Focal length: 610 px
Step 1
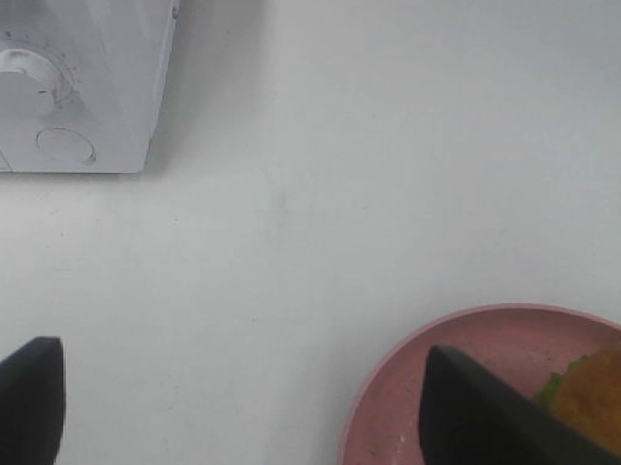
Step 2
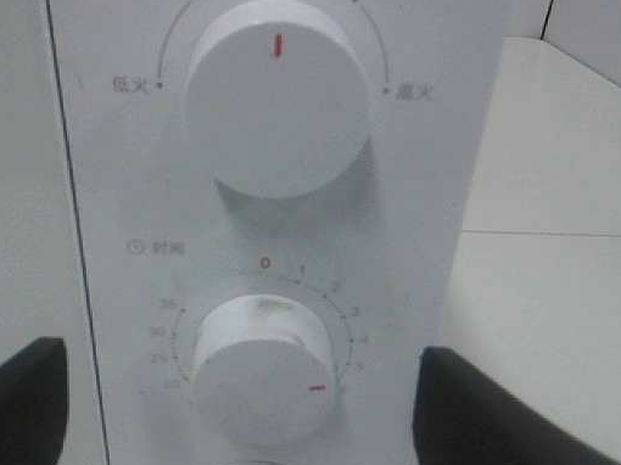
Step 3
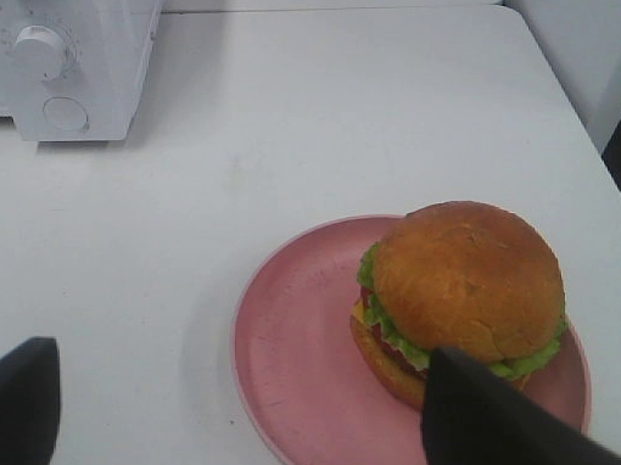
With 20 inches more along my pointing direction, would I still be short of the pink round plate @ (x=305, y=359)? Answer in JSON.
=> {"value": false}
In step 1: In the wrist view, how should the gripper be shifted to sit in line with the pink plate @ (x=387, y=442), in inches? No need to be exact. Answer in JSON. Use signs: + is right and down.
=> {"right_in": 3, "down_in": 6}
